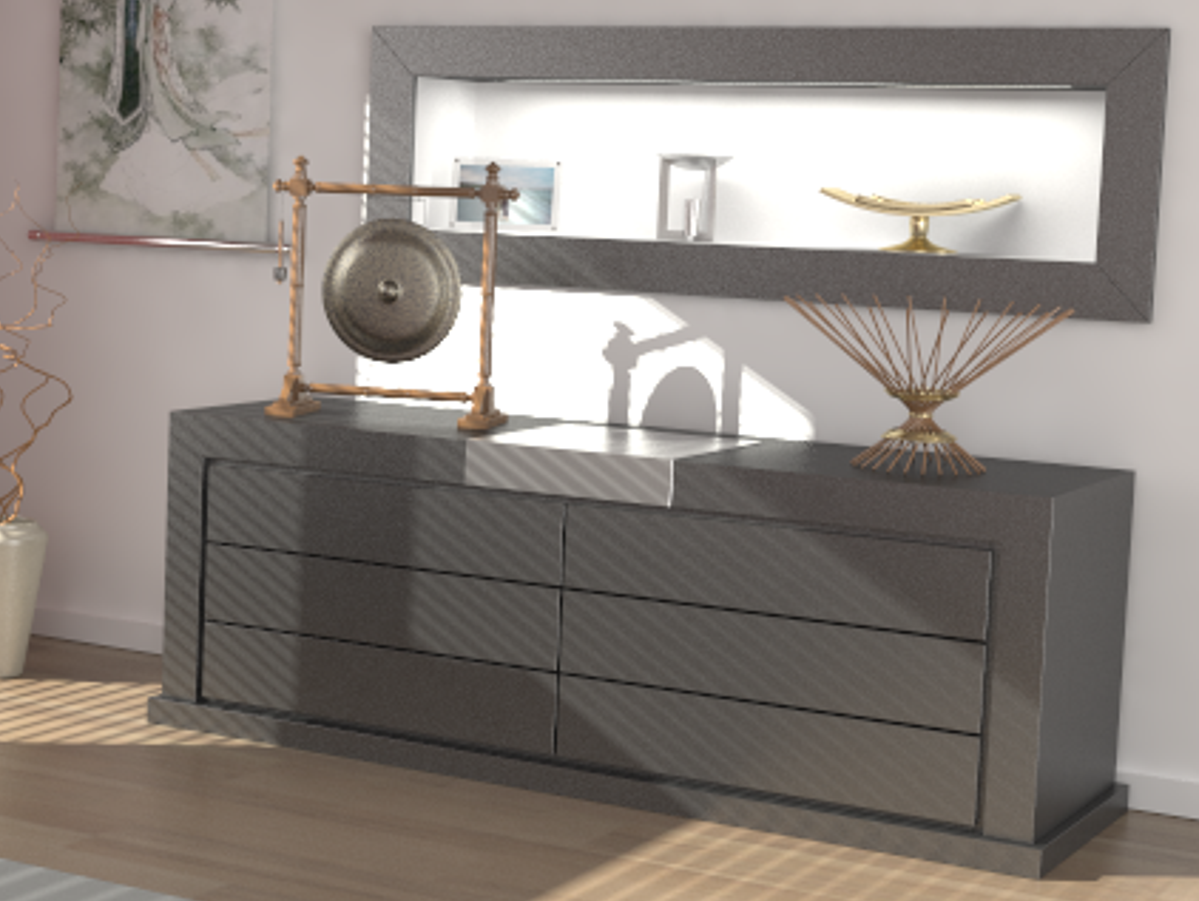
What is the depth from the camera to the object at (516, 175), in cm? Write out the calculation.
Edges: (457, 202), (556, 202)
Real size parallel to the image plane: about 20.4 cm
Size in the image = 556 - 457 = 99 px
Focal length: about 2520 px
Distance = focal length * real size / size in the image = 2520 * 20.4 / 99 = 519.3 cm
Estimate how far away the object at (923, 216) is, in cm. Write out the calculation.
Edges: (820, 189), (1020, 198)
Real size parallel to the image plane: about 37.5 cm
Size in the image = sqrt((1020 - 820)^2 + (198 - 189)^2) = 200 px
Distance = focal length * real size / size in the image = 2520 * 37.5 / 200 = 472.5 cm
